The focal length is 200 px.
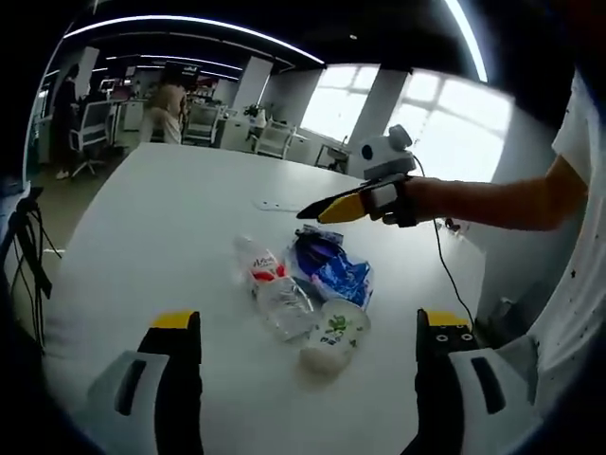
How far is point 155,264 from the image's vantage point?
23.1 cm

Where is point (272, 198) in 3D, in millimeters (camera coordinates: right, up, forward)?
(-109, 80, 589)

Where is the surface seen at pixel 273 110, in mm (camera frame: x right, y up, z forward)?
(-1032, 3347, 5063)

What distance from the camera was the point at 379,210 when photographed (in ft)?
0.683

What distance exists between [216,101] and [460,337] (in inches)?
249.86

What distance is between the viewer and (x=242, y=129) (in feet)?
9.108

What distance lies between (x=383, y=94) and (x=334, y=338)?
3.519 m

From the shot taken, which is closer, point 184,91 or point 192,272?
point 192,272

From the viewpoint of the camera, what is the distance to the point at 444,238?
3.416 ft

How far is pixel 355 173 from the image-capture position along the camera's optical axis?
167.0 centimetres

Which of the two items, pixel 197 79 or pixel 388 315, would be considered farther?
pixel 197 79

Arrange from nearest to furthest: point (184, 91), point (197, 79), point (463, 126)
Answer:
1. point (184, 91)
2. point (463, 126)
3. point (197, 79)

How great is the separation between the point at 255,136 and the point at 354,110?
1.860 metres

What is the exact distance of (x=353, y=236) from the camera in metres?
0.568

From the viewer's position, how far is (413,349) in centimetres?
26.4

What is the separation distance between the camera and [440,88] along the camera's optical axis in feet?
6.117

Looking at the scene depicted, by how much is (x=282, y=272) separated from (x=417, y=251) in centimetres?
59.9

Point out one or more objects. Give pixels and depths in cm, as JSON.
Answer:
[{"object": "white table", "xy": [162, 219], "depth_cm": 31.7}, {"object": "blue packet", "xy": [332, 266], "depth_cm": 34.4}, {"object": "red label", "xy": [270, 277], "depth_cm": 24.4}, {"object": "paper cup", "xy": [333, 335], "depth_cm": 19.7}]
